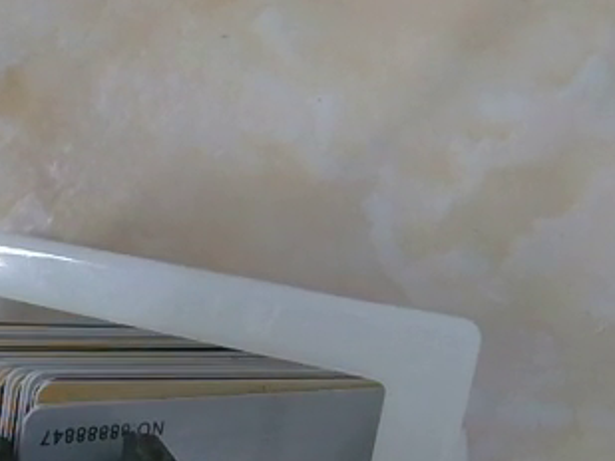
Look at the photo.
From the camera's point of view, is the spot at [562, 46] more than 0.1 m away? yes
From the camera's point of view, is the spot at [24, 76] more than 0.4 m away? no
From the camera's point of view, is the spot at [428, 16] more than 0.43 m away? no
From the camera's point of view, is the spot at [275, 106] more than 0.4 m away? no
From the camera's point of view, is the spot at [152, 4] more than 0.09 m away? yes
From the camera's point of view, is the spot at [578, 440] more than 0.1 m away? yes
